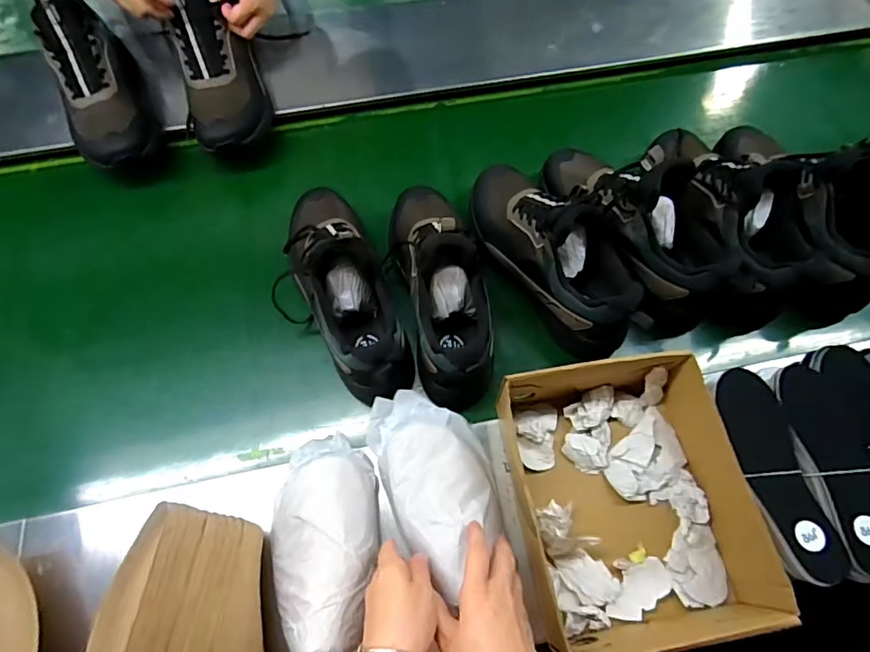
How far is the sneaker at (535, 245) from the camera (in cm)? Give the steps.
Edges: (487, 167), (622, 343)
True span across the line of sight ≈ 29.0 cm
Apparent span = √((622 − 487)² + (343 − 167)²) = 222 px
Focal length ≈ 490 px
Depth = focal length × true span / apparent span = 490 × 29.0 / 222 = 64.0 cm
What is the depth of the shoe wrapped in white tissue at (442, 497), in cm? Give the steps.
Edges: (384, 399), (456, 605)
True span across the line of sight ≈ 23.3 cm
Apparent span = √((456 − 384)² + (605 − 399)²) = 218 px
Depth = focal length × true span / apparent span = 490 × 23.3 / 218 = 52.4 cm
